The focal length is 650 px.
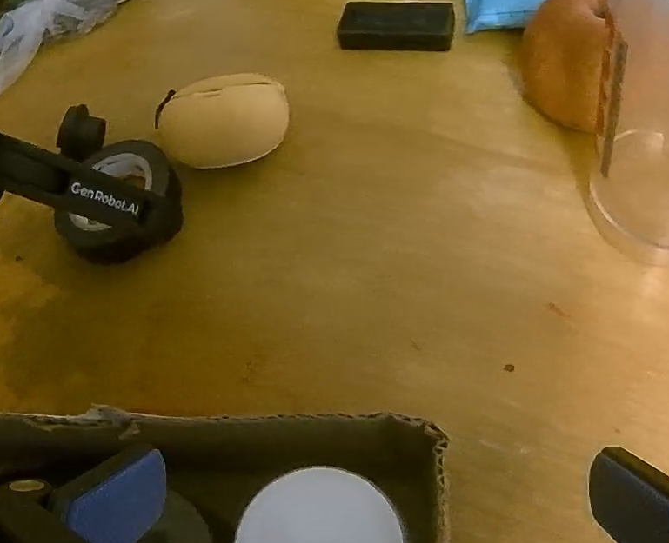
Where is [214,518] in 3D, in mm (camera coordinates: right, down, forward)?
(-47, 93, 233)

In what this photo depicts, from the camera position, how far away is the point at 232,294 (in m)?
0.313

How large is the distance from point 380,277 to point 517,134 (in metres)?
0.109

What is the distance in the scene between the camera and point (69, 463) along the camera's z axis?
0.245 metres

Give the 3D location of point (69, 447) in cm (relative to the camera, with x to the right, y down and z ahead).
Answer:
(-10.3, 6.7, 23.1)

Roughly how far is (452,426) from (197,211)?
177mm

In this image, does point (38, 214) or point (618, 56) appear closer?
point (618, 56)

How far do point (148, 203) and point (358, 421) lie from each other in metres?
0.146

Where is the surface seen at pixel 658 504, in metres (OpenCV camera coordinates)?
(0.054, 0.039, 0.094)

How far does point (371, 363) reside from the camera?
281mm

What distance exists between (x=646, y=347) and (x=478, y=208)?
4.12 inches

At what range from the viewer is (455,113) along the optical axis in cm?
34.4

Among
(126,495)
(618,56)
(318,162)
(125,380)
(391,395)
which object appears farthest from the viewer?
(318,162)

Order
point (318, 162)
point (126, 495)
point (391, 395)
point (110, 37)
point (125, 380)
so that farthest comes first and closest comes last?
point (110, 37) → point (318, 162) → point (125, 380) → point (391, 395) → point (126, 495)

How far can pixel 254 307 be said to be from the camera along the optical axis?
307 mm

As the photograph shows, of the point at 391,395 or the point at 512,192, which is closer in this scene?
the point at 391,395

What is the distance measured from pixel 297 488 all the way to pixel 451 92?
24.4 cm

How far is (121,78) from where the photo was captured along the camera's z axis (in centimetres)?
42.1

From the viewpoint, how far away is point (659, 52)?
182mm

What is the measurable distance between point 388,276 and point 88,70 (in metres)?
0.286

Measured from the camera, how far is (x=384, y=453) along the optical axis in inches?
7.88

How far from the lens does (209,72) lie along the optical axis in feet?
1.318

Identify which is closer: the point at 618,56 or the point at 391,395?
the point at 618,56
